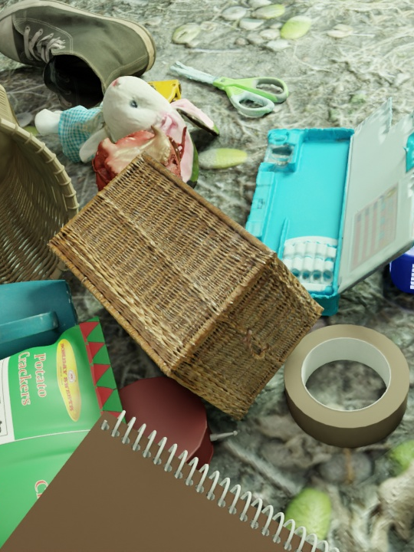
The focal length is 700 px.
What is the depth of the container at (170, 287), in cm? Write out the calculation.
Opposite edges: (98, 191), (277, 371)
Real span across the line of sight ≈ 20.3 cm
Apparent span = √((277 − 98)² + (371 − 191)²) = 254 px
Depth = focal length × real span ÷ apparent span = 700 × 20.3 ÷ 254 = 55.9 cm
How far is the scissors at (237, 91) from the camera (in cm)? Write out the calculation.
Opposite edges: (170, 71), (288, 91)
Real span across the line of sight ≈ 14.7 cm
Apparent span = √((288 − 170)² + (91 − 71)²) = 120 px
Depth = focal length × real span ÷ apparent span = 700 × 14.7 ÷ 120 = 85.8 cm
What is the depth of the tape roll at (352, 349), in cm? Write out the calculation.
Opposite edges: (284, 386), (409, 386)
Real span across the line of sight ≈ 9.7 cm
Apparent span = 409 − 284 = 125 px
Depth = focal length × real span ÷ apparent span = 700 × 9.7 ÷ 125 = 54.3 cm
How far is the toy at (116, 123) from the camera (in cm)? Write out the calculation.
Opposite edges: (34, 120), (194, 147)
Real span across the line of sight ≈ 17.9 cm
Apparent span = √((194 − 34)² + (147 − 120)²) = 162 px
Depth = focal length × real span ÷ apparent span = 700 × 17.9 ÷ 162 = 77.3 cm
